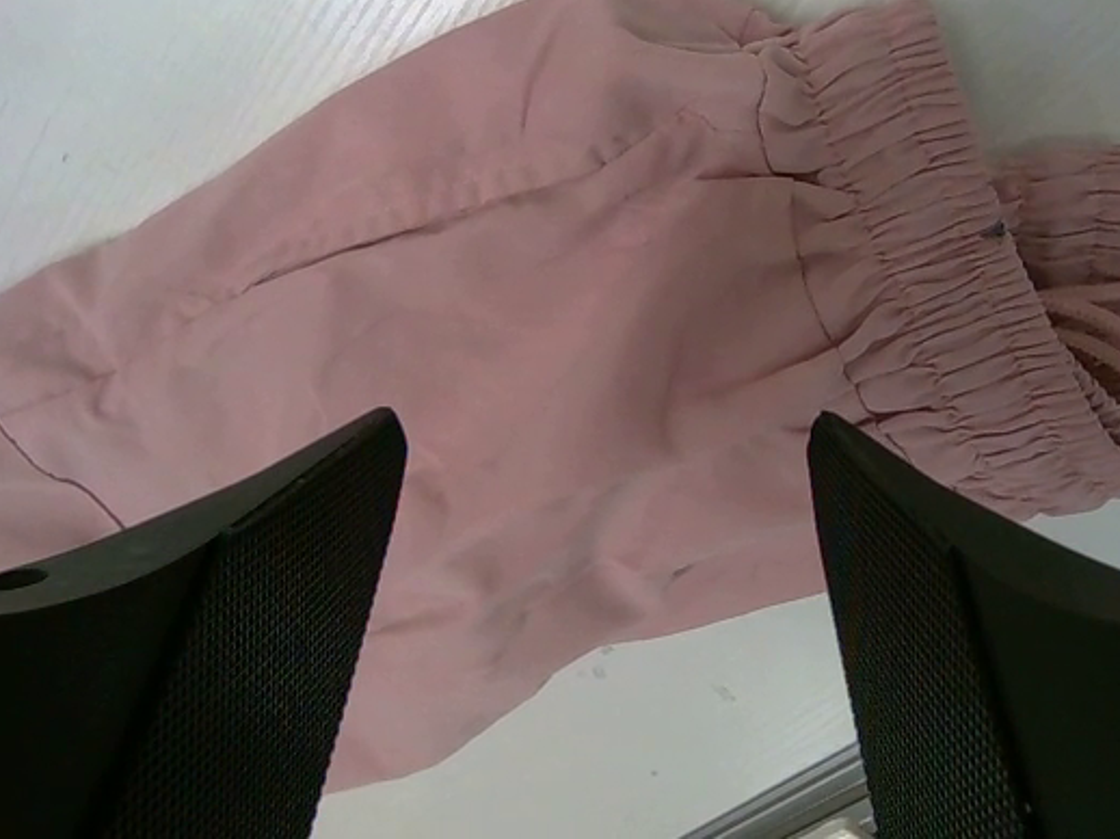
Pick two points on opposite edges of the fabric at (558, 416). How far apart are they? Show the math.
Actual size ≈ 20.8 cm
Edge pixels: (418, 49), (643, 637)
Apparent size = √((643 - 418)² + (637 - 49)²) = 630 px
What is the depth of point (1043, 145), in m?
0.23
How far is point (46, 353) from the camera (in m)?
0.31
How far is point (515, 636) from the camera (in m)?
0.30
